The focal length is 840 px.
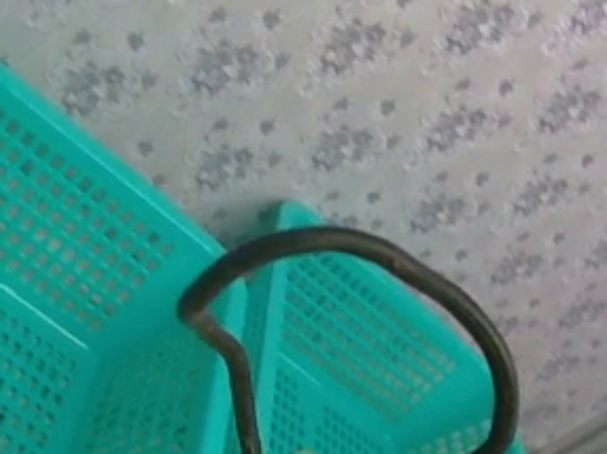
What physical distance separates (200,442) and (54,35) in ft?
0.881

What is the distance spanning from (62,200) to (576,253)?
0.471 meters

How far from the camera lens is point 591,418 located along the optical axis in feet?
3.180

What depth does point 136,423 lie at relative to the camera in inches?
17.30

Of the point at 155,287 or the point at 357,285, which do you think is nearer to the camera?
the point at 155,287

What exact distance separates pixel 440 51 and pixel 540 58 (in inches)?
2.98

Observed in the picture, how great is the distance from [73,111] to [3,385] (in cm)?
18.9

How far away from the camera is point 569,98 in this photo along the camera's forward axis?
0.626 meters

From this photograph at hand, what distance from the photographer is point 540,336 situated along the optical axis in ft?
2.740

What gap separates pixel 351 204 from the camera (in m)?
0.658

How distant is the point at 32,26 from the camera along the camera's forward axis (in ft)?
1.635

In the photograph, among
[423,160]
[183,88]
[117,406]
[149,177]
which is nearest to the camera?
[117,406]

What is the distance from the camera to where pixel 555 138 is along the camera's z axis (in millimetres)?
653

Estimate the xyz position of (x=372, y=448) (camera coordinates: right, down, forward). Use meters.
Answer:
(0.056, 0.184, 0.703)

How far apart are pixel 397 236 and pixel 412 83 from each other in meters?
0.152

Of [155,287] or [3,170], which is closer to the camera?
[3,170]

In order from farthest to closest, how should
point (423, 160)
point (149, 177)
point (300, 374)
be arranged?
1. point (300, 374)
2. point (423, 160)
3. point (149, 177)

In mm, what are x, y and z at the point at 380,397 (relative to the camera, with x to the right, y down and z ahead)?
(65, 145, 718)

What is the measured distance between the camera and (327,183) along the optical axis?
63.8 cm

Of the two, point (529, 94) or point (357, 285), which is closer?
point (529, 94)

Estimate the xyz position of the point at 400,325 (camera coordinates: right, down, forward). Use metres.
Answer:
(0.078, 0.080, 0.690)

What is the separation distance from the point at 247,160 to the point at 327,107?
0.231ft

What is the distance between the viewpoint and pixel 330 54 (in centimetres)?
55.7
